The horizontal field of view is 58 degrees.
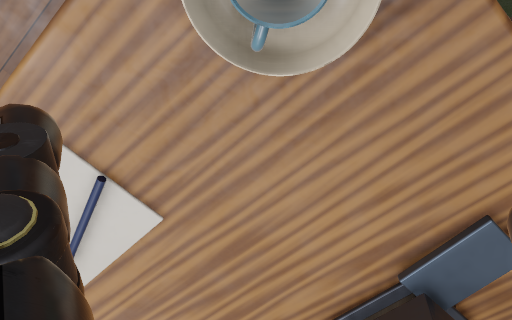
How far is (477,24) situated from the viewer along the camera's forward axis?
1.473 feet

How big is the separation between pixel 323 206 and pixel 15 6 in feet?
3.41

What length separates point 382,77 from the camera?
0.48 m

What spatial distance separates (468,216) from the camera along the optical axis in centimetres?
57.5

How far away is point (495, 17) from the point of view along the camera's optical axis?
1.458 feet

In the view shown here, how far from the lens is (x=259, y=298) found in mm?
679

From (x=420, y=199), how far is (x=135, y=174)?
351mm

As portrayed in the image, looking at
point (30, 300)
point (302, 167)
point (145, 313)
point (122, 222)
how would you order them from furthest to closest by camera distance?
point (145, 313), point (122, 222), point (302, 167), point (30, 300)

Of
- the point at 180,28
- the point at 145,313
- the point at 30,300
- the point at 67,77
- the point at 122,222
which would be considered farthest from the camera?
the point at 145,313

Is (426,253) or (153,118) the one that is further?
(426,253)

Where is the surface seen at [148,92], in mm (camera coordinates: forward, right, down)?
(509, -118, -74)

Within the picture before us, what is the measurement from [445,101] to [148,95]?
1.056 ft

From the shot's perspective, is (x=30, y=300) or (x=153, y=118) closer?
(x=30, y=300)

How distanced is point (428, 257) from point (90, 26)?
48.6 centimetres

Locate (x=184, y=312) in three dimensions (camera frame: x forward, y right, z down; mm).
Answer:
(706, -109, 233)

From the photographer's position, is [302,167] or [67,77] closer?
[67,77]

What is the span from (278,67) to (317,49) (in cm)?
4.1

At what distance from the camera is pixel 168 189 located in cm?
58.0

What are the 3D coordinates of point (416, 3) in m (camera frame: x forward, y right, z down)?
(0.442, 0.153, -0.149)

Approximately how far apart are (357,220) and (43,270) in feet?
1.74

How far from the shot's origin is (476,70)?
47.4cm

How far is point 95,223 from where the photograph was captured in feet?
2.00

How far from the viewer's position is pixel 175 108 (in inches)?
20.39
